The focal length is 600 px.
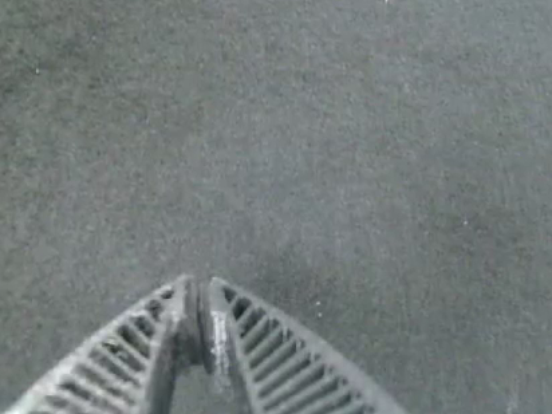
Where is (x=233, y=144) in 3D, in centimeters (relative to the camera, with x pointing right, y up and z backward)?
(-1.3, 2.0, -19.0)

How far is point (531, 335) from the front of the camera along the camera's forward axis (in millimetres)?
189

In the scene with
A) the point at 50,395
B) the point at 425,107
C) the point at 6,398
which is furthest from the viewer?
the point at 425,107

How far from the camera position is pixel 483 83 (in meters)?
0.22

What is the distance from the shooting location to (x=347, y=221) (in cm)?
18.9

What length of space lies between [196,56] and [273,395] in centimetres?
13.0

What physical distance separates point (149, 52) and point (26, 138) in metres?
0.05

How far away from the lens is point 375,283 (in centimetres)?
18.4

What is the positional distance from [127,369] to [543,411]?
136 millimetres

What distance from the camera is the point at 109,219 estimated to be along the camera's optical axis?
0.567 feet

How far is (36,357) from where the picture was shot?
0.512 ft

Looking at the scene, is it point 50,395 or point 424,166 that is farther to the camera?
point 424,166

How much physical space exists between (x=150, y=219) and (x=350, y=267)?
0.202 ft

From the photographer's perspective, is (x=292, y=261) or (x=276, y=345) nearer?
(x=276, y=345)

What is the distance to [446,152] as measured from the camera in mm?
206

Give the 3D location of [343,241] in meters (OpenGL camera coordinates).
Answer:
(0.021, -0.011, -0.186)

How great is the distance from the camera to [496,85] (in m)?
0.22

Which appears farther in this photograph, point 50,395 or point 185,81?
point 185,81

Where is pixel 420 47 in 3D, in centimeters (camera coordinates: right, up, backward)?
(5.1, 5.7, -21.9)

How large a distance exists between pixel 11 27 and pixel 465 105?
0.15 metres

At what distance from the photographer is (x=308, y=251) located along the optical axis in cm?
18.3

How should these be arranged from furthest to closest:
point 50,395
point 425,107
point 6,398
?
point 425,107 > point 6,398 > point 50,395

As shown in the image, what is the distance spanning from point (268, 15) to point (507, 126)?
0.301 ft
